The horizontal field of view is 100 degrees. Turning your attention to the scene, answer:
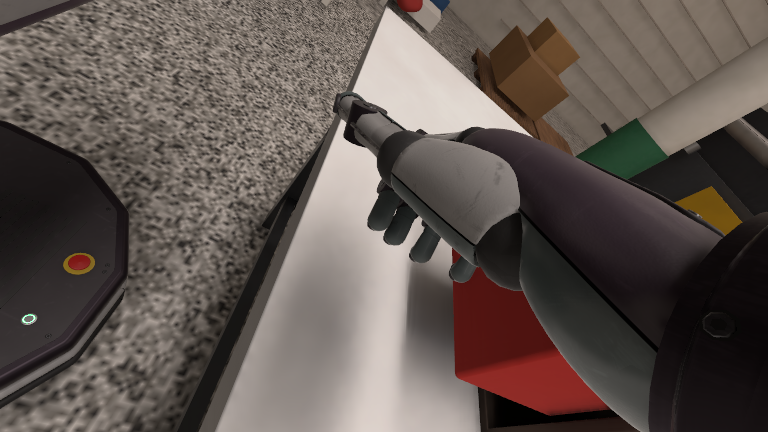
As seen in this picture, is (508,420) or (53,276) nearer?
(508,420)

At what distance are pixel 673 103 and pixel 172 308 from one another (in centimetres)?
381.7

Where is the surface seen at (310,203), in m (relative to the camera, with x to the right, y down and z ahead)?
(-0.071, -0.012, 0.314)

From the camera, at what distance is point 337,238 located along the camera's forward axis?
31.2 centimetres

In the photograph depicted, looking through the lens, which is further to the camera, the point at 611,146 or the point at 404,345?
the point at 611,146

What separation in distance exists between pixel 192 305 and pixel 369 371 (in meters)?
0.92

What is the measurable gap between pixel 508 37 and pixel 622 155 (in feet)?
7.13

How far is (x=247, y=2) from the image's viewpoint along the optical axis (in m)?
1.95

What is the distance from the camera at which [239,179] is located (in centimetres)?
129.4

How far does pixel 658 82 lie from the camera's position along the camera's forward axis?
583.1cm

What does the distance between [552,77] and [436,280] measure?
13.404 feet

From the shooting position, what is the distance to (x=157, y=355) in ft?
2.85

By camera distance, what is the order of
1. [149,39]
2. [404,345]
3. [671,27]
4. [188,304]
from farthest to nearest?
[671,27] → [149,39] → [188,304] → [404,345]

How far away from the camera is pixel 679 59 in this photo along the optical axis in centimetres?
552.5

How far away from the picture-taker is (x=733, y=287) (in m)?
0.04

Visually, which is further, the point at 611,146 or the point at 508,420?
the point at 611,146

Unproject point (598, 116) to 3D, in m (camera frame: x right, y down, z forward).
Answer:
(4.257, -1.975, 6.423)

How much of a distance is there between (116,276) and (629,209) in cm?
89.2

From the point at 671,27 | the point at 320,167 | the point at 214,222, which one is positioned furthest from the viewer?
the point at 671,27

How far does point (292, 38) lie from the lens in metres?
2.04

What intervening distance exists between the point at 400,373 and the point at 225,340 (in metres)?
0.65

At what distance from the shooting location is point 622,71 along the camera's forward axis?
577.2 cm

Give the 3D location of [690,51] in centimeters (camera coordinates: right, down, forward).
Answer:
(513.3, -275.5, 542.0)
